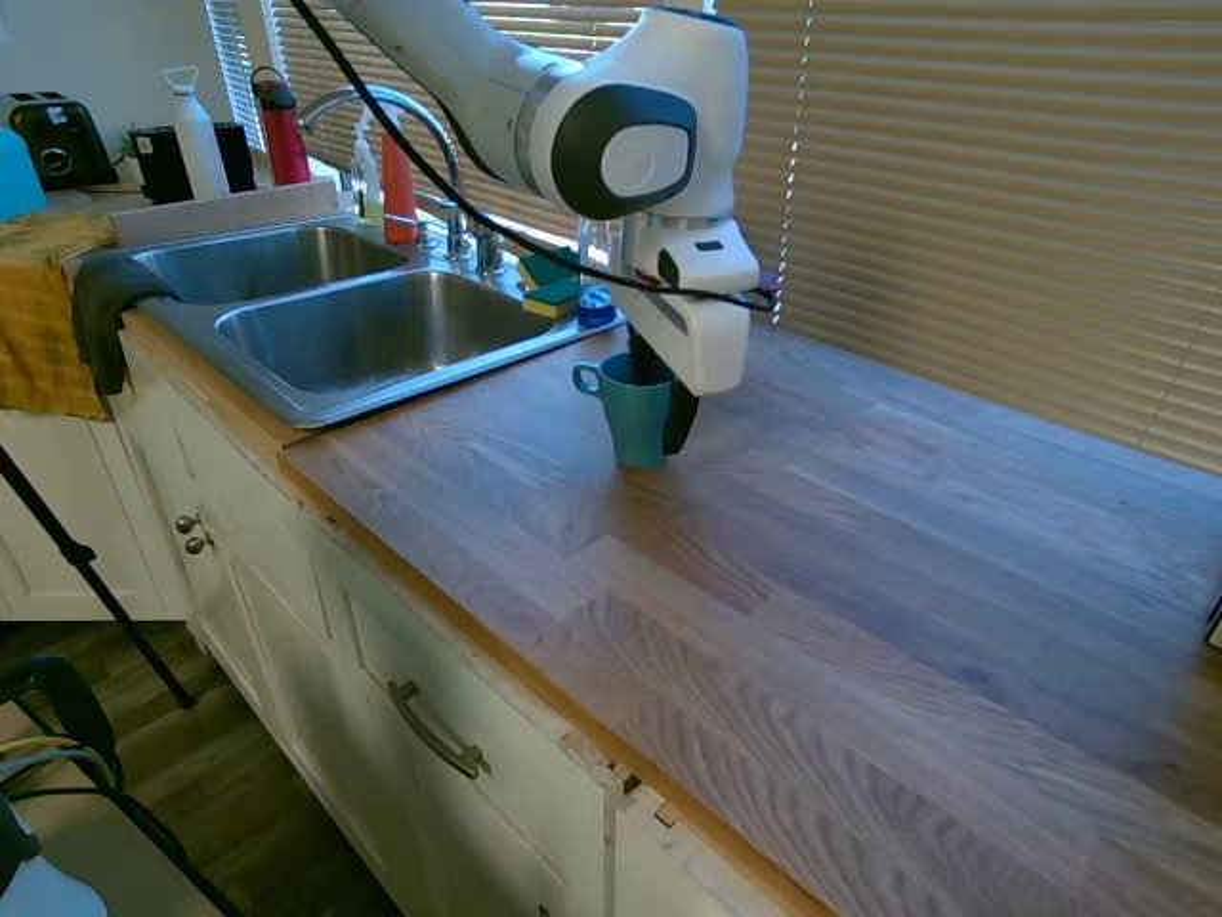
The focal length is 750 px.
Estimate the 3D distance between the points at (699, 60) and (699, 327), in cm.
17.3
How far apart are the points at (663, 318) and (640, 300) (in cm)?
4.9
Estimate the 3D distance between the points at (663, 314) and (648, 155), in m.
0.150
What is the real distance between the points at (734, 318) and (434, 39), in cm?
27.2
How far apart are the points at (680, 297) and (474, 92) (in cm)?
20.1
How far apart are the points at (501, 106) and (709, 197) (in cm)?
15.8
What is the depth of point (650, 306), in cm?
63.2
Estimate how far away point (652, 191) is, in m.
0.495
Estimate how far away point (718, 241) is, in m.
0.556
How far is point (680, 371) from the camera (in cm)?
59.4
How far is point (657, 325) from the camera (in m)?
0.623
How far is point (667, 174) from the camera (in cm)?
49.5
